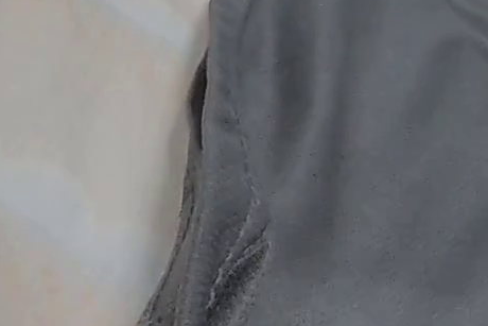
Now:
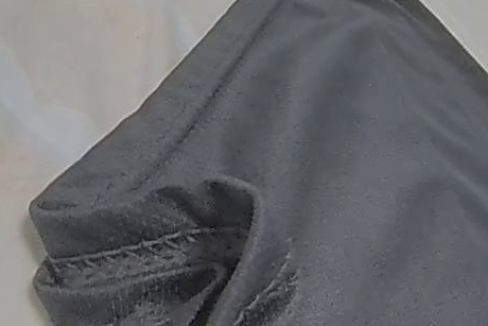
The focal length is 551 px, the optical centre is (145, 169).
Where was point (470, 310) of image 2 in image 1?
out of view
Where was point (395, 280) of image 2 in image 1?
[432, 116]
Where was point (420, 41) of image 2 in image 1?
out of view
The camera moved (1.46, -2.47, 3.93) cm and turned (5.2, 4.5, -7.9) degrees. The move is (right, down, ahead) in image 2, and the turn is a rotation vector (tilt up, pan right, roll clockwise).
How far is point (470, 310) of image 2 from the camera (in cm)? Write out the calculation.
Match in image 1: out of view, so can't triangulate
Estimated depth ≈ 18.7 cm
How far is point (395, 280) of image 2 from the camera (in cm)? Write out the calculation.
Match in image 1: (432, 116)
Lens distortion: too large to triangulate
Estimated depth ≈ 17.2 cm
